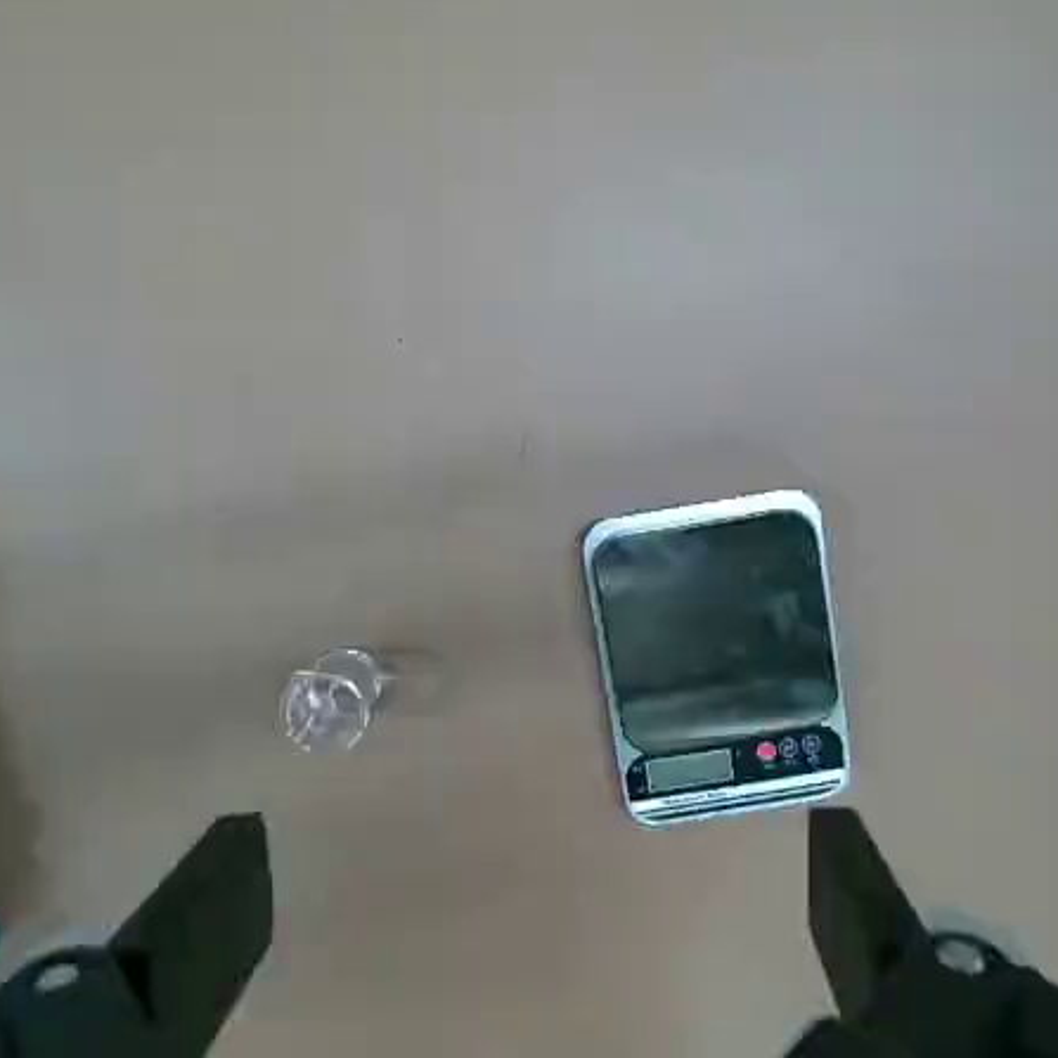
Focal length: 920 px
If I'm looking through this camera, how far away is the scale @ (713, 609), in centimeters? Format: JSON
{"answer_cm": 55.2}
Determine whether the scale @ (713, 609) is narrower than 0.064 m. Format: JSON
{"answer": false}
